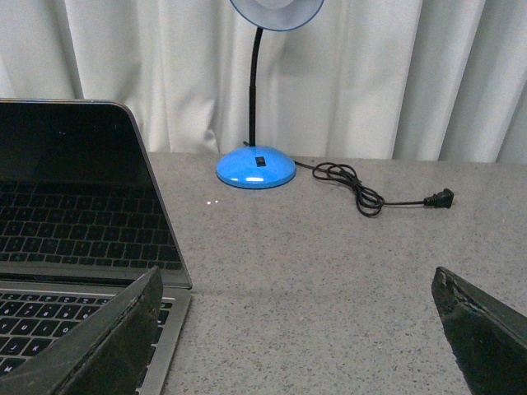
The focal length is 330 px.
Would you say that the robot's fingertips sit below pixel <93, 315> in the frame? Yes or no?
No
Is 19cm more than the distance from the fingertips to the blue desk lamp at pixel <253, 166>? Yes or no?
No
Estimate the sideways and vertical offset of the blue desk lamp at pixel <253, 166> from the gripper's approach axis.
2.7cm left, 15.2cm down
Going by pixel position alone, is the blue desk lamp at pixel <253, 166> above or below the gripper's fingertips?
Above
